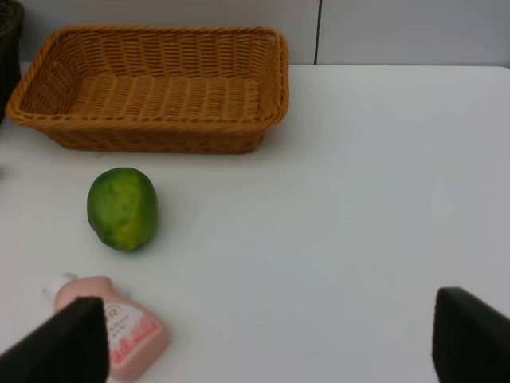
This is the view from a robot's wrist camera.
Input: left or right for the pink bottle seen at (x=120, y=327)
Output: left
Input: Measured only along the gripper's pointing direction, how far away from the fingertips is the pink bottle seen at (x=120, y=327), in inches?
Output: 7.2 inches
